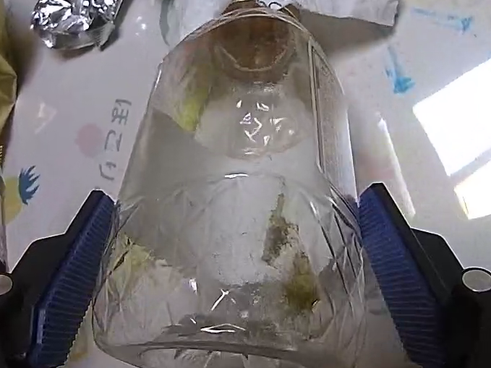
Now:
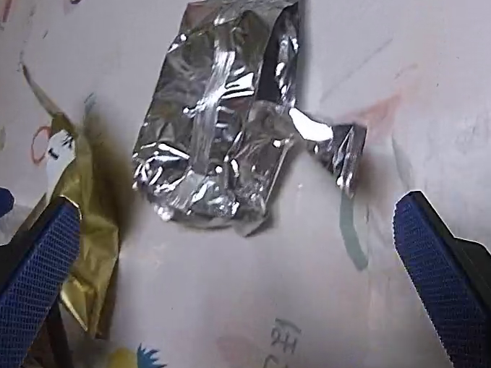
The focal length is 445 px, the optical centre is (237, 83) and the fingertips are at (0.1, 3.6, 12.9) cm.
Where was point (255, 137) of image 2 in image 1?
out of view
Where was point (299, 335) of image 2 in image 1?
[130, 107]
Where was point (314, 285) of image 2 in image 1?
[141, 67]
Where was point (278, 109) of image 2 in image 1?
out of view
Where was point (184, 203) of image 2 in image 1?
[62, 29]
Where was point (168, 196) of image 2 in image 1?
[52, 29]
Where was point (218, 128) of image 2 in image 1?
out of view
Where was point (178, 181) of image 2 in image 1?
[60, 21]
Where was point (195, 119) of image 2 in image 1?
out of view
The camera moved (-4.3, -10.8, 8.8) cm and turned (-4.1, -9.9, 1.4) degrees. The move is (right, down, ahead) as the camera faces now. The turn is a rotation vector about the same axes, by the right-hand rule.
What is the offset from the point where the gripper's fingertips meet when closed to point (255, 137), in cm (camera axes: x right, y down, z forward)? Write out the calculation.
Match in image 1: out of view, so can't triangulate
Estimated depth ≈ 18.1 cm
Right of the camera = (x - centre x) × depth / focal length = (255 - 237) × 18.1 / 445 = 0.7 cm
Down from the camera = (y - centre y) × depth / focal length = (137 - 83) × 18.1 / 445 = 2.2 cm
From the fingertips = (right, down, depth) - fingertips = (0.7, 2.2, 18.1) - (0.1, 3.6, 12.9) = (0.6, -1.4, 5.2) cm
If I closed now, would that point be between the fingertips? no
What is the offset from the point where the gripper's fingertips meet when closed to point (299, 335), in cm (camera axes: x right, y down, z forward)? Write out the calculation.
Match in image 1: (130, 107)
Lens distortion: too large to triangulate
Estimated depth ≈ 16.2 cm
Right of the camera ≈ 2.6 cm
Down from the camera ≈ 10.5 cm
From the fingertips = (right, down, depth) - fingertips = (2.6, 10.5, 16.2) - (0.1, 3.6, 12.9) = (2.5, 6.9, 3.3) cm
If I closed now, would that point be between the fingertips? no
